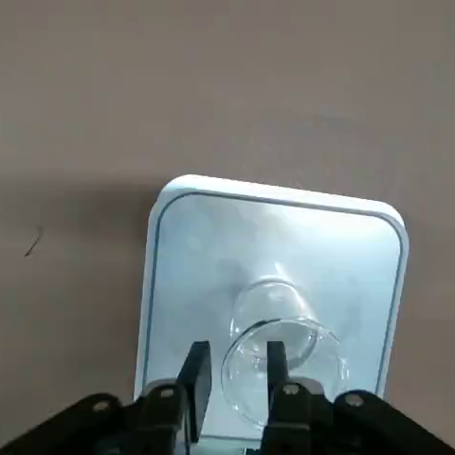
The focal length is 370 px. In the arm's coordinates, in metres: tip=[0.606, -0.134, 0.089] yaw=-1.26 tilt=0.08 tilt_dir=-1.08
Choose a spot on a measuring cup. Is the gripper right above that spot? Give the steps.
Measuring cup: at (248, 372)
Going straight down, the gripper lands at: (238, 319)
Offset right in the picture ≈ 0.005 m
Offset up in the picture ≈ -0.027 m
Picture right, in the arm's axes = (cos(yaw), sin(yaw)) = (cos(-1.26), sin(-1.26)) = (0.306, -0.952)
Picture up, in the arm's axes = (-sin(yaw), cos(yaw)) = (0.952, 0.306)
Move = offset right · picture right + offset up · picture up = 0.005 · (0.306, -0.952) + (-0.027) · (0.952, 0.306) = (-0.024, -0.013) m
Goal = tip + move = (0.606, -0.134) + (-0.024, -0.013) = (0.582, -0.147) m
Distance to move = √((-0.024)² + (-0.013)²) = 0.027 m
Lined up (within 0.02 m)? 0.027 ≥ 0.02, so no
